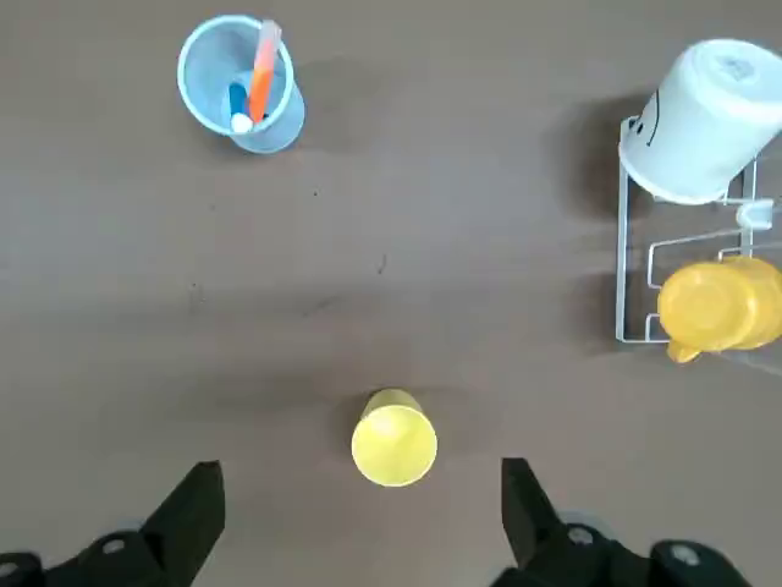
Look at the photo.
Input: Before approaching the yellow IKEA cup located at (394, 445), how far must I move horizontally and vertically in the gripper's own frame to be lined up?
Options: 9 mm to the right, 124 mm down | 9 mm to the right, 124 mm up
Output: 9 mm to the right, 124 mm down
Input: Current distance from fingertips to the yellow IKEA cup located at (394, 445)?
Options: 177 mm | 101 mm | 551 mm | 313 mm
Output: 313 mm
